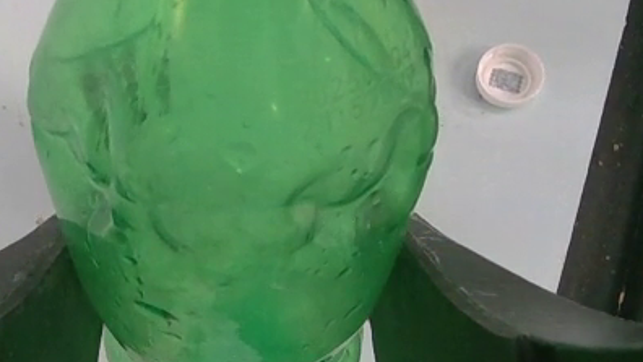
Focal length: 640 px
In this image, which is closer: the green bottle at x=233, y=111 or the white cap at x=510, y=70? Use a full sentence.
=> Comparing how far the green bottle at x=233, y=111 and the white cap at x=510, y=70 are from the camera, the nearer is the green bottle.
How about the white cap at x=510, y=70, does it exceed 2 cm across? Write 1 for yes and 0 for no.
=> 1
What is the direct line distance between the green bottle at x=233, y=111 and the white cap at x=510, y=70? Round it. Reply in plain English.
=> Straight-line distance, the green bottle at x=233, y=111 to the white cap at x=510, y=70: 27 cm.
